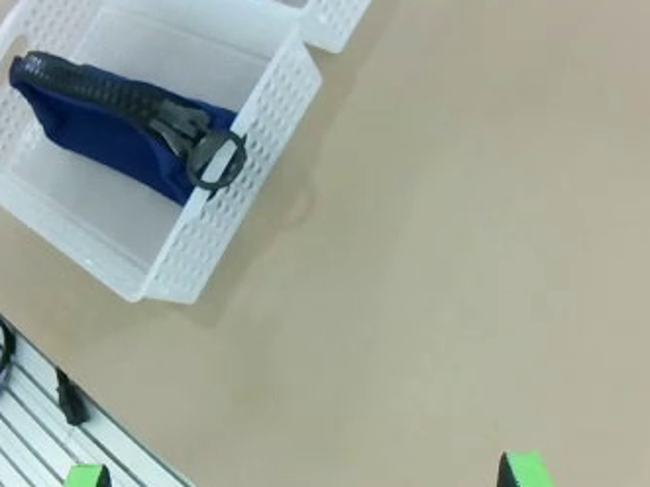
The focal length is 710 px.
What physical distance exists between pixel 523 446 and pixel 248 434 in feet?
0.597

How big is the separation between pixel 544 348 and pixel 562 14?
230mm

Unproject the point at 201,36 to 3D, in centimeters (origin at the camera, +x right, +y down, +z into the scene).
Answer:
(-10.2, -17.4, 57.7)

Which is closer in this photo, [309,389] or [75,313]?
[309,389]

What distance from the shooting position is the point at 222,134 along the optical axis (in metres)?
0.445

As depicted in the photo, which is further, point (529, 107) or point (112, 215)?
point (112, 215)

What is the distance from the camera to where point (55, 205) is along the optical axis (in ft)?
1.918

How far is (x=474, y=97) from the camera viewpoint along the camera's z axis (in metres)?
0.471

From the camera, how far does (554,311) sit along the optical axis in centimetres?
41.5

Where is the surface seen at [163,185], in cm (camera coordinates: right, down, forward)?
(-12.0, -4.4, 52.5)

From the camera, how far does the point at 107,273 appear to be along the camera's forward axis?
46.0 cm

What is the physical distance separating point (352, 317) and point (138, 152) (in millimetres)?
200

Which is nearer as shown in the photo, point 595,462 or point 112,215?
point 595,462

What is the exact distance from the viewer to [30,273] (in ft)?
1.913

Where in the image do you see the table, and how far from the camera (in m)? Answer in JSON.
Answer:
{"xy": [609, 142], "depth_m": 0.429}

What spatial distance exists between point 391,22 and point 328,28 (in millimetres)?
50

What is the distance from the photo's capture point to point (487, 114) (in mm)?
465

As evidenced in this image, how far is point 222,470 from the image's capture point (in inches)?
18.36
